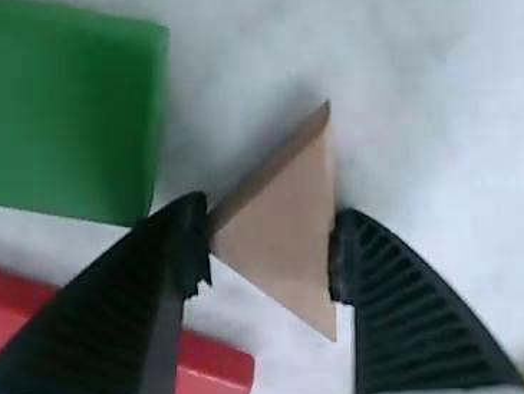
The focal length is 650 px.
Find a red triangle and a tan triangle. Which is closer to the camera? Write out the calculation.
Red triangle: at (197, 367), depth ≈ 13.9 cm
Tan triangle: at (284, 225), depth ≈ 11.6 cm
Comparison: 11.6 < 13.9
Closer: tan triangle
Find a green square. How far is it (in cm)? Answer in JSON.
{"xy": [46, 107], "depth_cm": 11.4}
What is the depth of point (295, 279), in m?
0.121
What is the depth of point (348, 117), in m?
0.120
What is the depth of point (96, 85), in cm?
11.2
